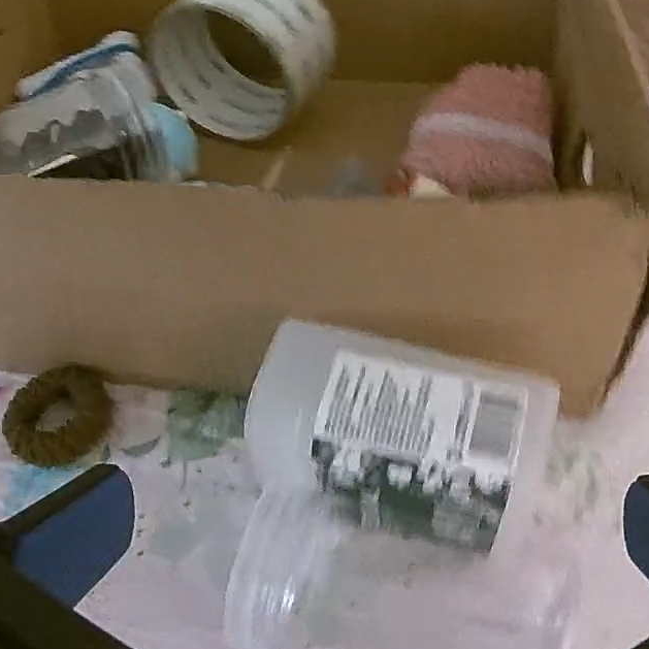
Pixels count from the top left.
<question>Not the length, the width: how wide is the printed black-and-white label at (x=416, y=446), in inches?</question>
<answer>2.1</answer>
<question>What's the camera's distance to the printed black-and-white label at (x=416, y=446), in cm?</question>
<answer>19.9</answer>
